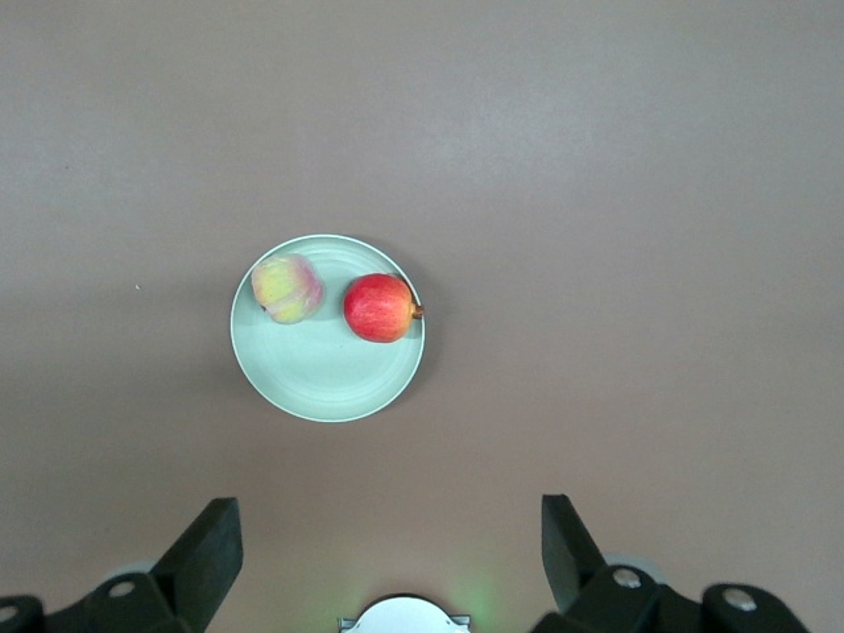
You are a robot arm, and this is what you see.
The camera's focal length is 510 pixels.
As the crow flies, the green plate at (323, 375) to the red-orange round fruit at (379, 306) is 13.5 cm.
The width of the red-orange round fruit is 7.9 cm.
